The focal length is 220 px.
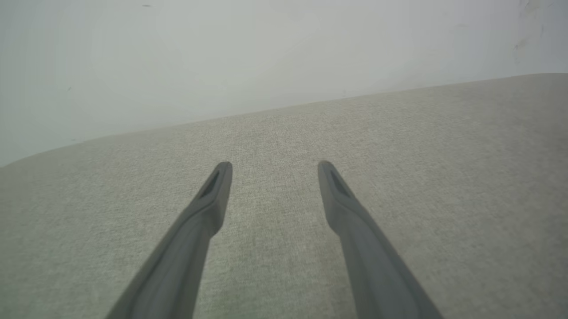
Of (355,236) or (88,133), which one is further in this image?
(88,133)

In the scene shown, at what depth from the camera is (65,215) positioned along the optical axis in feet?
0.60

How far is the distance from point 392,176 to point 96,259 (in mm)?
228

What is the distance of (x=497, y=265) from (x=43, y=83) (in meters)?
0.70

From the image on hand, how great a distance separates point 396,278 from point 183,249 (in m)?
0.06

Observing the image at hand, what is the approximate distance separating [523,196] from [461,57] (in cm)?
52.3

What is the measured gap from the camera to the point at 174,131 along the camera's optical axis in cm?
30.6

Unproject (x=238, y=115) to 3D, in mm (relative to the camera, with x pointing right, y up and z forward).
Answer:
(-67, 56, 328)

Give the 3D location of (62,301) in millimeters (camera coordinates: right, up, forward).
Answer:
(-134, -92, 122)

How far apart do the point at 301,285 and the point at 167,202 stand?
5.04 inches

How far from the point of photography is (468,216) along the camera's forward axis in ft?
0.47

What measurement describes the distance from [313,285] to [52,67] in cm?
59.1

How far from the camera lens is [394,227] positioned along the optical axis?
142mm

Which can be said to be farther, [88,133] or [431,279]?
[88,133]

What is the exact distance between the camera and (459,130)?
224mm

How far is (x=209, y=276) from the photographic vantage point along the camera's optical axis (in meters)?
0.13

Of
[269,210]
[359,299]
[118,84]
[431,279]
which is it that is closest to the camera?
[359,299]

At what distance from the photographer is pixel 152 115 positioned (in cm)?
47.9

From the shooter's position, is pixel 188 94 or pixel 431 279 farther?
pixel 188 94

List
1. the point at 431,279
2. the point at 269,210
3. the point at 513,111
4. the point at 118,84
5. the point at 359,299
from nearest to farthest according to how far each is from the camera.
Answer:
1. the point at 359,299
2. the point at 431,279
3. the point at 269,210
4. the point at 513,111
5. the point at 118,84

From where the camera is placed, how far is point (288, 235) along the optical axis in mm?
146

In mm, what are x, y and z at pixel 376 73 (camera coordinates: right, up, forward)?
(219, 186, 504)

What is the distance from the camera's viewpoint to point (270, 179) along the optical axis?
19.2 cm
